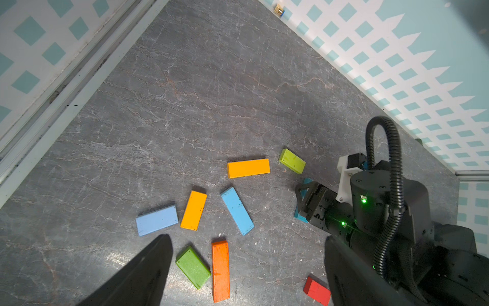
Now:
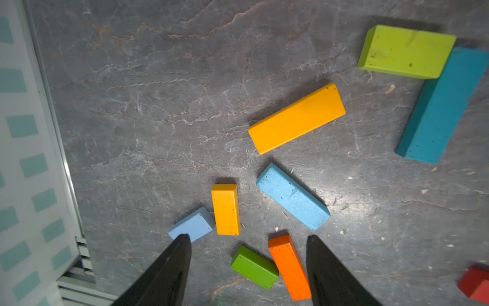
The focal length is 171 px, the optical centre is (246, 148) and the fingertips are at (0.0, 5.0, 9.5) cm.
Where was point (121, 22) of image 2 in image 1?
[184, 86]
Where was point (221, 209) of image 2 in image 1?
[192, 206]
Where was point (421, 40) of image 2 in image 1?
[297, 159]
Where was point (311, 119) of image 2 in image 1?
[256, 170]
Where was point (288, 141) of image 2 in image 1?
[243, 176]
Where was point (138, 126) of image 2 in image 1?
[159, 134]
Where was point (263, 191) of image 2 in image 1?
[221, 203]
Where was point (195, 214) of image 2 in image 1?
[167, 208]
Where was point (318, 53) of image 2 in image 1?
[264, 145]
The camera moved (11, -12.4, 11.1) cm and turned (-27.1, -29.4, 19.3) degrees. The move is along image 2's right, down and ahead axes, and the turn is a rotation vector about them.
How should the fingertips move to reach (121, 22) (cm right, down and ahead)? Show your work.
Match in image 1: (184, 86)
Lens distortion: small
With the camera's turn undone = (184, 86) rotated by (27.1, 29.4, -19.3) degrees = (233, -4)
Shift in x = 233 - 121 = 112 px
Pixels from centre = 233 - 246 = -13 px
Depth = (focal length * move right - pixels from centre * move ahead) / shift = (171 * 11 - (-13) * 11.1) / 112 = (1881 - (-144.3)) / 112 = 2025.3 / 112 = 18.1 cm
Right of the camera ~ -13.3 cm
Down from the camera ~ -12.5 cm
From the fingertips = (right, down, depth) - fingertips = (-13.3, -12.5, 18.1) - (0.0, 5.0, 9.5) = (-13.3, -17.5, 8.6) cm
Between the fingers? no
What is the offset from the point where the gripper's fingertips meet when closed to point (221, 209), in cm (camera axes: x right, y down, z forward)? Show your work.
Match in image 1: (192, 206)
Lens distortion: small
With the camera's turn undone = (192, 206) rotated by (27.1, 29.4, -19.3) degrees = (290, 121)
Shift in y = 121 - 209 = -88 px
Pixels from centre = 121 - 148 = -27 px
Depth = (focal length * move down - pixels from centre * move ahead) / shift = (171 * (-12.4) - (-27) * 11.1) / (-88) = (-2120.4 - (-299.7)) / (-88) = -1820.7 / (-88) = 20.7 cm
Right of the camera ~ -3.1 cm
Down from the camera ~ 6.9 cm
From the fingertips = (right, down, depth) - fingertips = (-3.1, 6.9, 20.7) - (0.0, 5.0, 9.5) = (-3.1, 1.9, 11.2) cm
Between the fingers? no
